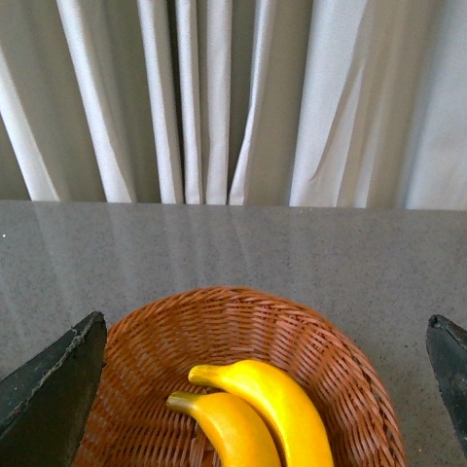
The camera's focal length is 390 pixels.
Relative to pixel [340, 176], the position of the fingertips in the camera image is lower.
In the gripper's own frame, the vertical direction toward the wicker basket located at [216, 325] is down.
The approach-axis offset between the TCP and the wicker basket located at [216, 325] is 20 cm.
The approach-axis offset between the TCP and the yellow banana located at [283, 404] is 10 cm.
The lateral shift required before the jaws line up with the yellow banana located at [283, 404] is 3 cm right.
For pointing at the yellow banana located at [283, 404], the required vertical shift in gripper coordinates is down.
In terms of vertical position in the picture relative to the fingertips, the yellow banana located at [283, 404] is further down.
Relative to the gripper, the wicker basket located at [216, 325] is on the left.
